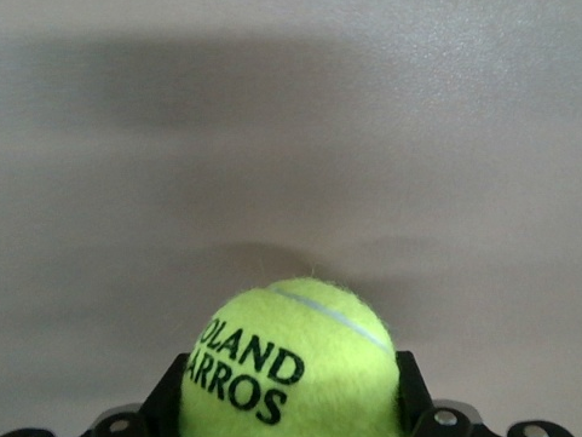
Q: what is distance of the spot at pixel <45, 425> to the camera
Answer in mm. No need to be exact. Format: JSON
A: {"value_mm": 209}
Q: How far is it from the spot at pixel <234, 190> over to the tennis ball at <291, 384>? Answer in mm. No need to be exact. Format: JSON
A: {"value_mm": 79}
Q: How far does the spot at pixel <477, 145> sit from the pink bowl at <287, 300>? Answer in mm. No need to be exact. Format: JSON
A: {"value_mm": null}
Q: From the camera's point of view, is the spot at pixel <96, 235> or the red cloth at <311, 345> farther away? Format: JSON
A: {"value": null}
